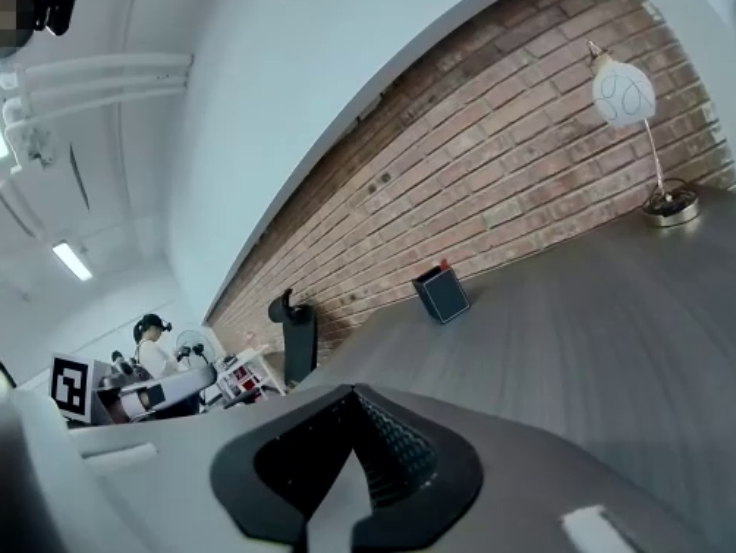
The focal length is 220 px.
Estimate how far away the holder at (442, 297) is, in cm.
53.7
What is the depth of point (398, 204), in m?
0.751
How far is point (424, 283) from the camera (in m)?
0.505
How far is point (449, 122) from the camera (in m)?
0.546
